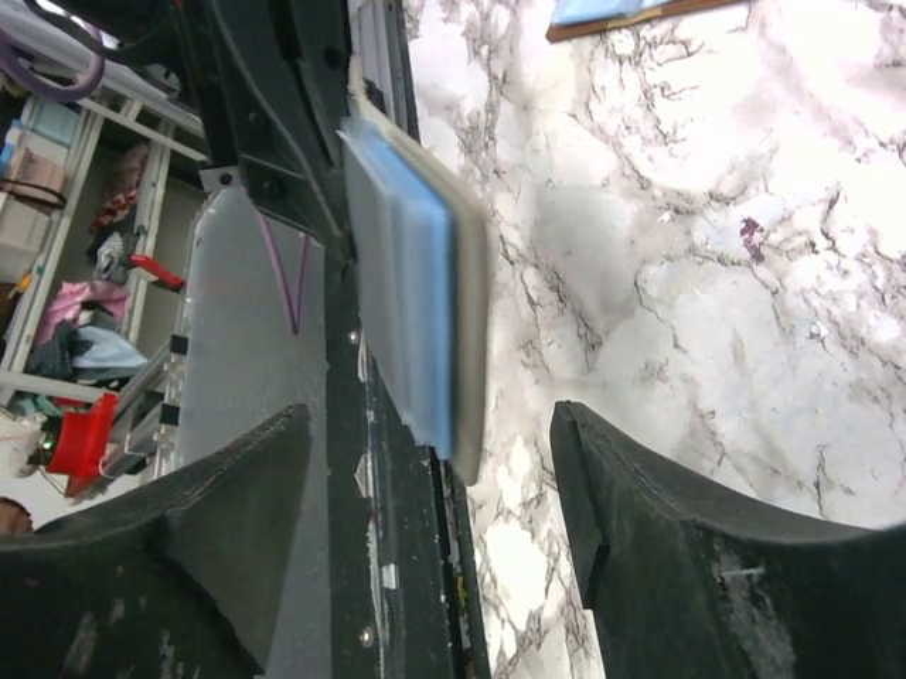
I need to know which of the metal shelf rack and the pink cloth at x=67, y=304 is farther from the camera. The metal shelf rack is further.
